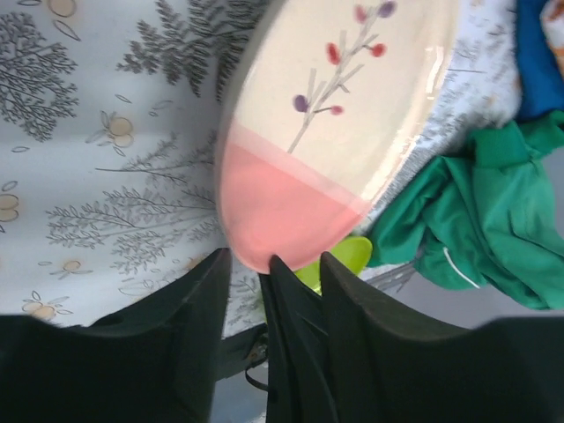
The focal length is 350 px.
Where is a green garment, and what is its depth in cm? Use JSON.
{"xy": [478, 209], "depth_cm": 36.2}
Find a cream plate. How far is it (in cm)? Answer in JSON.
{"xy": [336, 87], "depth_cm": 18.3}
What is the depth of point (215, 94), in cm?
17.7
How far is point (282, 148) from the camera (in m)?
0.178
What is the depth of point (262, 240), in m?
0.207
